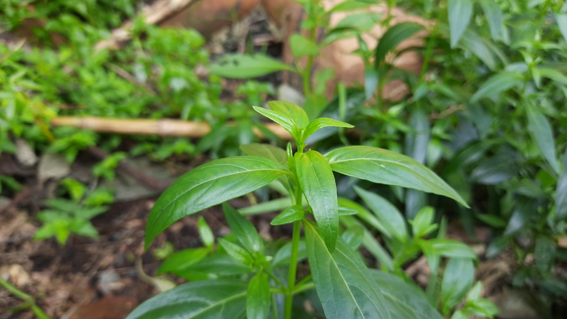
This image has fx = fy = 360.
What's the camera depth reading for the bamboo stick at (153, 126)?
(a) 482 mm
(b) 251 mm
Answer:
(a) 482 mm
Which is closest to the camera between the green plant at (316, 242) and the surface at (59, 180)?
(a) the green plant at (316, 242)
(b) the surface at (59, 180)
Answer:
(a) the green plant at (316, 242)
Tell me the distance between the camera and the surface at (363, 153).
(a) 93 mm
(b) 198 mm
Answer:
(b) 198 mm
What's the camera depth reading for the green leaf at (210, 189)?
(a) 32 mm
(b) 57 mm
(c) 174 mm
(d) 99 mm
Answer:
(c) 174 mm
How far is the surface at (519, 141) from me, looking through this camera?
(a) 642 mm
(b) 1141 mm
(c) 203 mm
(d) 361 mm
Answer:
(d) 361 mm
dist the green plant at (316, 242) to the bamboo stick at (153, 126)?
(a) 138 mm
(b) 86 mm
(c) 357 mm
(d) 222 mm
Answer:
(c) 357 mm
